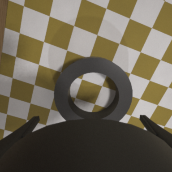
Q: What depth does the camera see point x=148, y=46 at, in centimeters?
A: Maybe 17.1 cm.
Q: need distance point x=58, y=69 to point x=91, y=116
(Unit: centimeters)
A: About 9.3 cm, straight-line.
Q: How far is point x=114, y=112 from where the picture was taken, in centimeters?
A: Estimated at 18.0 cm.
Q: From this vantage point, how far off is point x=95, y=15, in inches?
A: Maybe 6.3 in.
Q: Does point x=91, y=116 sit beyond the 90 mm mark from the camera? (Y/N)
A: Y
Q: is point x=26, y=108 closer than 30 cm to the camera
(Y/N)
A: Y
